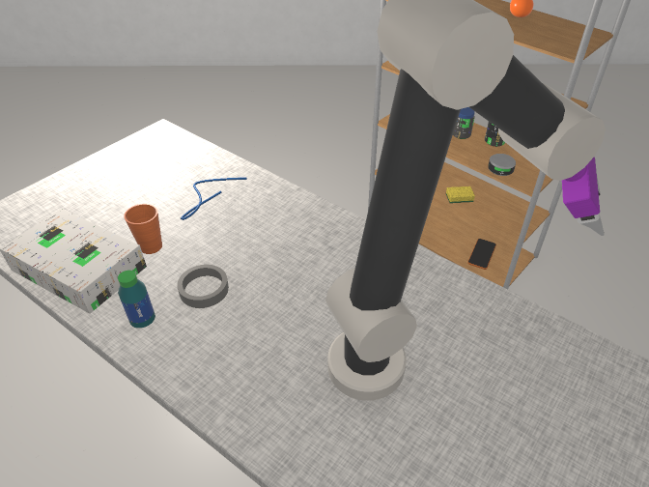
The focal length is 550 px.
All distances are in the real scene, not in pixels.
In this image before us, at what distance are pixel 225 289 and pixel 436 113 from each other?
2.044 feet

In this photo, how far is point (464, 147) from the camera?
6.080ft

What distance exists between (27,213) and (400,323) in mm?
931

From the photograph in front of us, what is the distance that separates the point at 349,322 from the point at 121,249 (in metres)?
0.529

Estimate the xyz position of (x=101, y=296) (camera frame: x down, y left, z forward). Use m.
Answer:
(0.100, 0.423, 1.075)

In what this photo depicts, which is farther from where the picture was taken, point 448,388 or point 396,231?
point 448,388

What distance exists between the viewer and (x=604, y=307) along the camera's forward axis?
189.7 centimetres

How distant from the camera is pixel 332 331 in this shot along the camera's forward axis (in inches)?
40.35

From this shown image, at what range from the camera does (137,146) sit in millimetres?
1481

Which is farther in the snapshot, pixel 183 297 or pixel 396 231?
pixel 183 297

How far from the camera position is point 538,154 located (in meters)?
0.759

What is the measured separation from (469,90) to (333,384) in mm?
561

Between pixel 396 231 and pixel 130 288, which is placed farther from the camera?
pixel 130 288

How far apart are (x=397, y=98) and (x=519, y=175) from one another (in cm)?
123.9

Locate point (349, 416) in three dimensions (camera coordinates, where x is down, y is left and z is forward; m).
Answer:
(0.285, -0.041, 0.897)

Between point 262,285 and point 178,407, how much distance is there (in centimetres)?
29.2

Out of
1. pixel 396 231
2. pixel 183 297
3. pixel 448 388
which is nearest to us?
pixel 396 231

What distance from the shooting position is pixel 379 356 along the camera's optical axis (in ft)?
2.778

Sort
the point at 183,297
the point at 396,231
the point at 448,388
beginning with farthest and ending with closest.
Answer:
the point at 183,297 → the point at 448,388 → the point at 396,231

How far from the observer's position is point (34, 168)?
99.66 inches

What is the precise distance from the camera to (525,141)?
743 millimetres

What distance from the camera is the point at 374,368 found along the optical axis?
900mm

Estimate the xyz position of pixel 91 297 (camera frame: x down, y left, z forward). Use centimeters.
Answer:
(10.0, 43.3, 105.2)
